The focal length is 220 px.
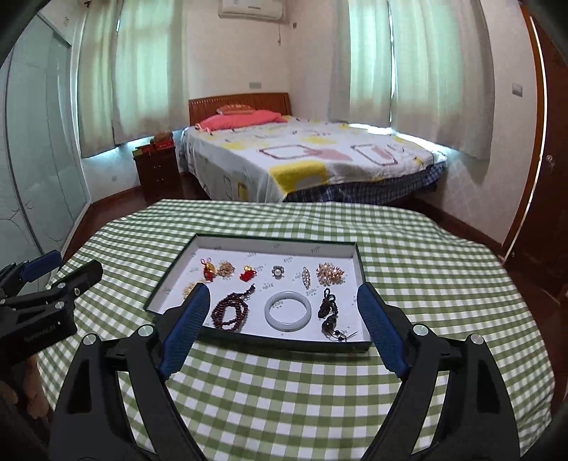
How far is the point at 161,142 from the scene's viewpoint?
1.896 metres

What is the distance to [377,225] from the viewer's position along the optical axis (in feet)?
1.825

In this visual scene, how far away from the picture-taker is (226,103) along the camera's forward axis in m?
2.297

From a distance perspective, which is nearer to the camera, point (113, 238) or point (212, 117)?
point (113, 238)

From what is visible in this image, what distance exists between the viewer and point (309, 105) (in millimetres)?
2431

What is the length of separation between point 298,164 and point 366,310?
69.8 cm

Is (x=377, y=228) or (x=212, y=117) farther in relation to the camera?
(x=212, y=117)

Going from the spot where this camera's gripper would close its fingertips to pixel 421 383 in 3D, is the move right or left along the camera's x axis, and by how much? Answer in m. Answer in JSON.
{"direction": "right", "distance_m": 0.043}

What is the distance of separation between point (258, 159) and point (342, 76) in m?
1.683

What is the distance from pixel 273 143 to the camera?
1.064 meters

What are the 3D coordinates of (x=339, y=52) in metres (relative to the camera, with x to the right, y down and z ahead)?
(0.550, -1.757, 1.600)

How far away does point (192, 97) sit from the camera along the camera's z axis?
2.098 meters

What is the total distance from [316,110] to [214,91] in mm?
1283

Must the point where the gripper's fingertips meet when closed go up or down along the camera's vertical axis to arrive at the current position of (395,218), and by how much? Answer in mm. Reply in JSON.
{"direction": "up", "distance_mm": 65}

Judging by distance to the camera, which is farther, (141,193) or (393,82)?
(141,193)

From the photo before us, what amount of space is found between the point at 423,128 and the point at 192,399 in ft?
6.151

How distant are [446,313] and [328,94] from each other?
248.0 cm

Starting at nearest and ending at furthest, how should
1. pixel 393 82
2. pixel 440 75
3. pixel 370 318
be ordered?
pixel 370 318 → pixel 440 75 → pixel 393 82

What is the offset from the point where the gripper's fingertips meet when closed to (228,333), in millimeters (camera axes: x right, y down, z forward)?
(-71, 97, 120)

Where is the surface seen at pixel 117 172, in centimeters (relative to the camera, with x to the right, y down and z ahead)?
(-195.2, -65.8, 195.6)

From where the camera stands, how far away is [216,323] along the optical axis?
11.45 inches

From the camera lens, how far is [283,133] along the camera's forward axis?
143.9 centimetres

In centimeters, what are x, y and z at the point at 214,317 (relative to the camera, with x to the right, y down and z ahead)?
(-10.4, 13.4, 29.7)

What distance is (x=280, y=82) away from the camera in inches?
100.66

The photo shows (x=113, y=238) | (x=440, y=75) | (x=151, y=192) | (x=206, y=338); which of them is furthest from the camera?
(x=151, y=192)

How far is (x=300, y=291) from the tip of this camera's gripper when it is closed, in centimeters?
23.2

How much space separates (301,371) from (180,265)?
0.944 ft
